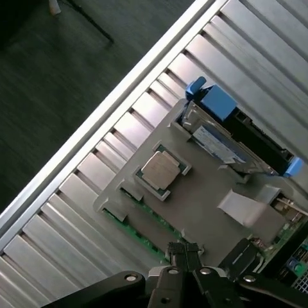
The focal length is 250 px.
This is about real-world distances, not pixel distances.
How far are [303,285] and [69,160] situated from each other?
1.146 feet

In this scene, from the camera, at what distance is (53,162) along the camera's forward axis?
378mm

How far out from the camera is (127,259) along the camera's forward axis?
0.366 metres

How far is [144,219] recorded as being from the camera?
0.362m

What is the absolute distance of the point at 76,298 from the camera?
8.5 centimetres

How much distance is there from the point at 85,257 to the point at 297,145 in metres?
0.355

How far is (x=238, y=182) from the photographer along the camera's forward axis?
342mm

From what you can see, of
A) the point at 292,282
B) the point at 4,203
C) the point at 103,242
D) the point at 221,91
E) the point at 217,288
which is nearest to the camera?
the point at 217,288

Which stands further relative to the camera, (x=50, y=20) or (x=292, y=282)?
(x=50, y=20)

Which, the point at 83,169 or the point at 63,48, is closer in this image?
the point at 83,169

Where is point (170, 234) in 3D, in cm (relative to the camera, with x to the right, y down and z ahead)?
(2.4, 11.4, 35.8)

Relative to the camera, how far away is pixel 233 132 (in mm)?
215

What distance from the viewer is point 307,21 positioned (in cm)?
37.5

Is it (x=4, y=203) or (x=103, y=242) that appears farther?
(x=4, y=203)

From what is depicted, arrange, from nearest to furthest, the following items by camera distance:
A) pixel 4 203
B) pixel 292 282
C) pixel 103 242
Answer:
pixel 292 282 → pixel 103 242 → pixel 4 203

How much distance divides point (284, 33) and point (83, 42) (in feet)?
3.615

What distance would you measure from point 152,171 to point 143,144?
1.68 inches

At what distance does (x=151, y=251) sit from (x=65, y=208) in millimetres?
140

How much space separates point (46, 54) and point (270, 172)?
1.313 metres

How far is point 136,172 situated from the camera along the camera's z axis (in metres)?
0.354

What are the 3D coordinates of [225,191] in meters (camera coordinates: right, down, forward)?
(0.104, 0.054, 0.358)

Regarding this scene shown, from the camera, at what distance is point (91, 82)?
1244 mm

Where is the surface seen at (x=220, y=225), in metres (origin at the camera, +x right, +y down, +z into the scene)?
(0.096, 0.103, 0.356)
